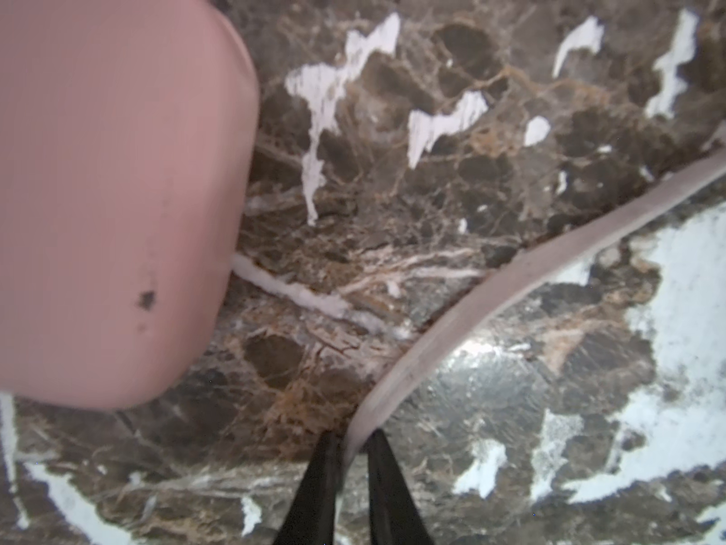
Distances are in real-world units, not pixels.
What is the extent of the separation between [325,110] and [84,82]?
4.3 cm

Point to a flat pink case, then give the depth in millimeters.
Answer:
(68, 189), 42 millimeters

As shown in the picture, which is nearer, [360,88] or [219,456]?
[360,88]

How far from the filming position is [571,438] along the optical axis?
0.348 ft

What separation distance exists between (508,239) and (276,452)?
0.300 feet

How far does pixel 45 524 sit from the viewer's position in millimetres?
95

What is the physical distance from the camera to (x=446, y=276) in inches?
3.32

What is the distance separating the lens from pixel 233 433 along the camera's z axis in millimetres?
92

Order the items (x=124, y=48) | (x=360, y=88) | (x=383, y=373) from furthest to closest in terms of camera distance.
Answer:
(x=383, y=373) > (x=360, y=88) > (x=124, y=48)

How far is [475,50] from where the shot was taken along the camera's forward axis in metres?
0.069

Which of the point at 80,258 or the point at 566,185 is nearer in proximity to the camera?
the point at 80,258

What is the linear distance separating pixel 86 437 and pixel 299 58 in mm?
116

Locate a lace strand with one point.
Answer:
(540, 264)

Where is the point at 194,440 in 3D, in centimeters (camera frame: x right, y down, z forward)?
(-5.2, 4.8, 9.2)

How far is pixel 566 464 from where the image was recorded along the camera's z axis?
109mm

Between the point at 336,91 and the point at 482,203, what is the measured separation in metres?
0.044

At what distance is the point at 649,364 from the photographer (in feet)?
0.328

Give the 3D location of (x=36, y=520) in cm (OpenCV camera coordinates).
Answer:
(-10.7, 7.6, 9.5)

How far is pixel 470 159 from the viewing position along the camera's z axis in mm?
76
